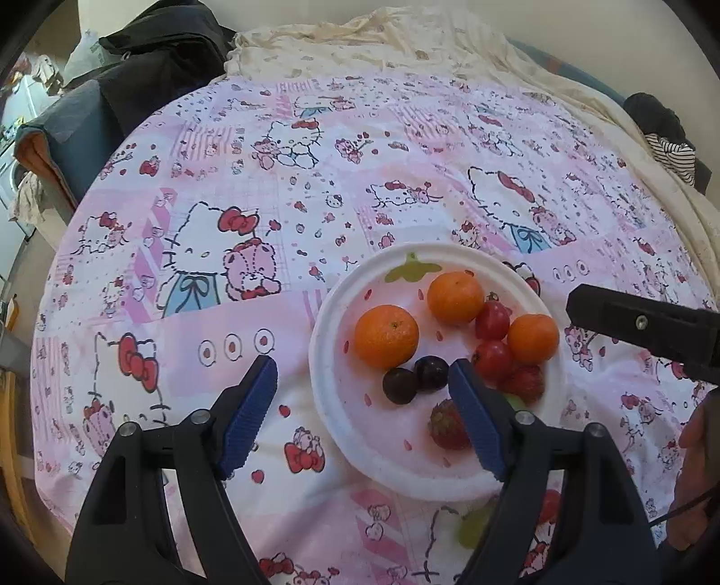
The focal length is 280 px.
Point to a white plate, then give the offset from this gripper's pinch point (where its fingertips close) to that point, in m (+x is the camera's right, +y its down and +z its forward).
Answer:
(333,396), offset (-0.017, 0.032, 0.031)

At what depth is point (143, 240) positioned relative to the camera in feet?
0.656

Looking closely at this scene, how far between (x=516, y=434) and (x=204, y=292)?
8.27 inches

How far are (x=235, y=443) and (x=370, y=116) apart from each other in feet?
1.449

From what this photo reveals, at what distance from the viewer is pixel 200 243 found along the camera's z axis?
220mm

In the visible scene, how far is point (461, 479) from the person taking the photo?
13.7 centimetres

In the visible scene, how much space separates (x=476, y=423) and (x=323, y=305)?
132mm

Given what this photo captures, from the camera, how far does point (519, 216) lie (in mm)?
269

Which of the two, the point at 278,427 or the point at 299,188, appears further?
the point at 299,188

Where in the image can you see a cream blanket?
[405,40]

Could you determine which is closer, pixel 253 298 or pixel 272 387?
pixel 272 387

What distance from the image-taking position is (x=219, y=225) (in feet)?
0.770

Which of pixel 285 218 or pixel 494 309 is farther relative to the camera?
pixel 285 218

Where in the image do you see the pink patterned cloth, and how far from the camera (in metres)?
[279,189], 0.267 metres

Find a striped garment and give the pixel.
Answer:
[675,152]

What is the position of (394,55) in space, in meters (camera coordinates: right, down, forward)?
(0.120, -0.852, 0.738)

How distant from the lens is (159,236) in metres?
0.209

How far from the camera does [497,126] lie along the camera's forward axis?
0.396 m

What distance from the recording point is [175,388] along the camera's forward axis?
0.153 meters

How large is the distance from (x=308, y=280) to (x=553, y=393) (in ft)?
0.699

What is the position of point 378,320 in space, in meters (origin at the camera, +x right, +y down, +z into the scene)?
(0.011, 0.020, 0.176)
